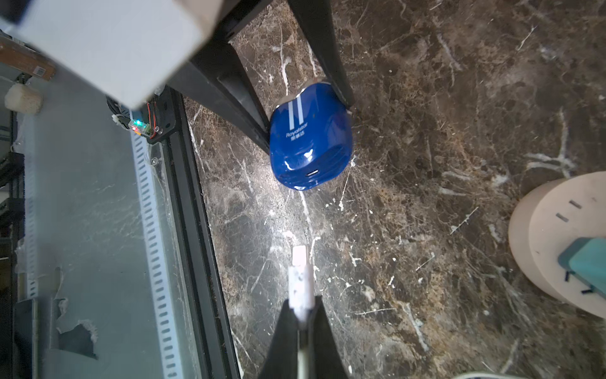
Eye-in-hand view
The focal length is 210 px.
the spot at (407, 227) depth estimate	8.8 in
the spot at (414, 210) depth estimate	8.8 in
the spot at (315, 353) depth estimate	2.5 in
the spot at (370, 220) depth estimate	9.3 in
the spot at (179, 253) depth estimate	12.8 in
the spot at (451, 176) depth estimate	8.5 in
